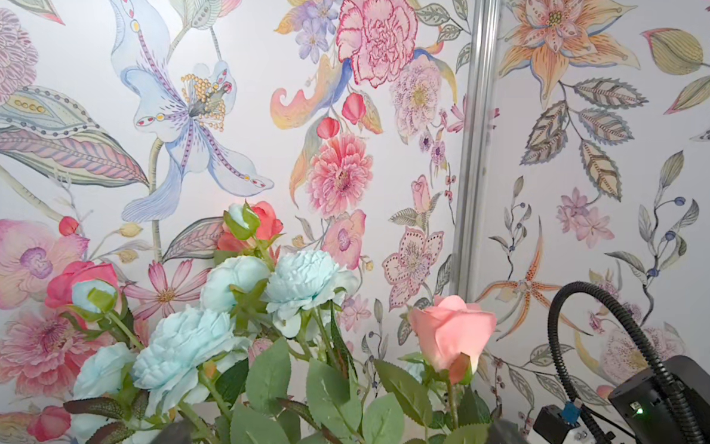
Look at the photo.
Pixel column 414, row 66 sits 27.1 inches from the camera.
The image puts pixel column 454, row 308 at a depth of 12.0 inches.
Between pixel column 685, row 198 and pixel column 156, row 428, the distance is 27.5 inches.
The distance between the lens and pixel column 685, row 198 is 22.9 inches.
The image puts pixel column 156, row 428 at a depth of 11.7 inches.
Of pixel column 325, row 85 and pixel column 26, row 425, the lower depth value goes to pixel column 26, row 425.
